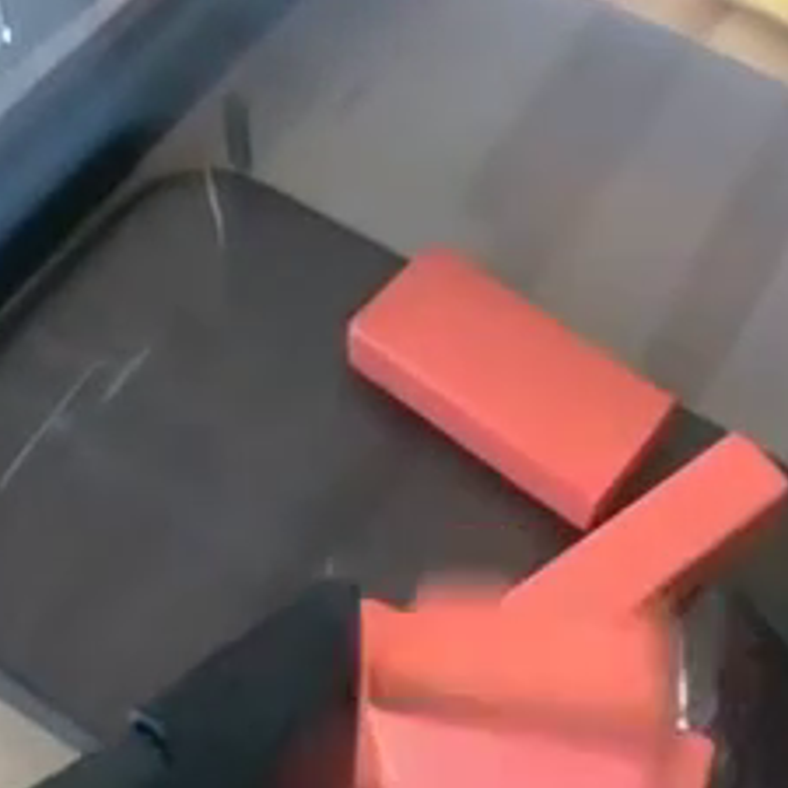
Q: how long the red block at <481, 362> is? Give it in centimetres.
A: Roughly 6.2cm at its longest.
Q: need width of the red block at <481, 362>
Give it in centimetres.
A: Around 3.2cm, I'd say.
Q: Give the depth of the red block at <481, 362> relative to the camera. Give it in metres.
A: That's 0.225m.
